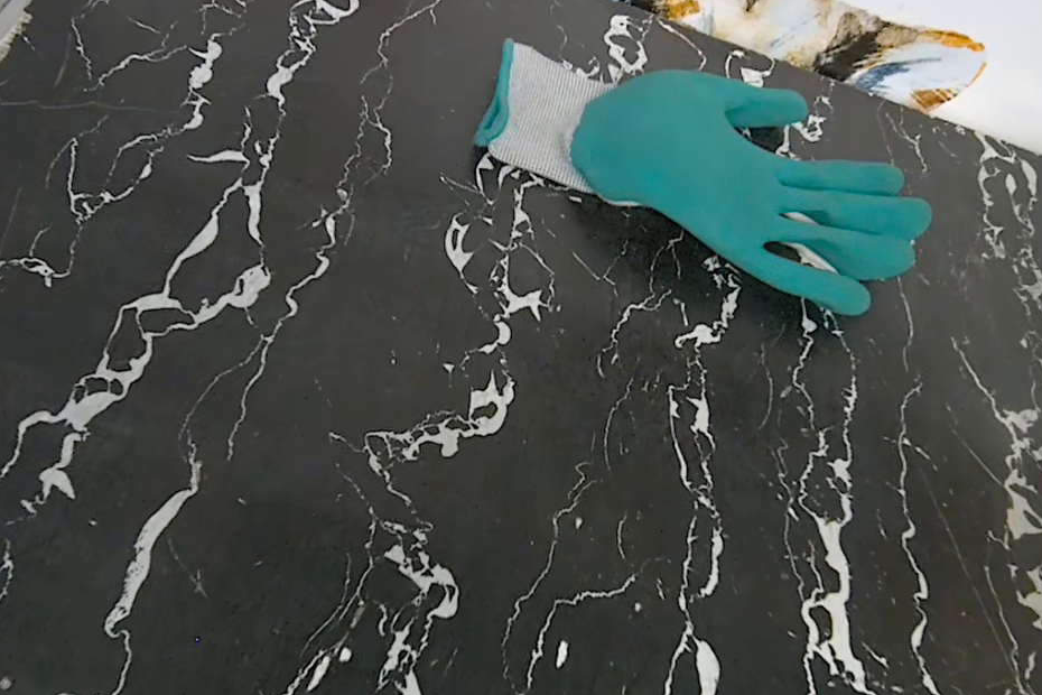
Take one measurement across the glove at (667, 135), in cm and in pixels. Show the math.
True size ~ 21.5 cm
Edges: (504, 59), (912, 249)
Size in the image = sqrt((912 - 504)**2 + (249 - 59)**2) = 450 px
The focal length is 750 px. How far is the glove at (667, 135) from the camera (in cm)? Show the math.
Depth = focal length * true size / size in the image = 750 * 21.5 / 450 = 35.8 cm
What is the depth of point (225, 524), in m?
0.259
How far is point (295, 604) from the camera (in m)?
0.252
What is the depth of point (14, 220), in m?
0.291
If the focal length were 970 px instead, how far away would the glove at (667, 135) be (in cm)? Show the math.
Depth = focal length * true size / size in the image = 970 * 21.5 / 450 = 46.3 cm
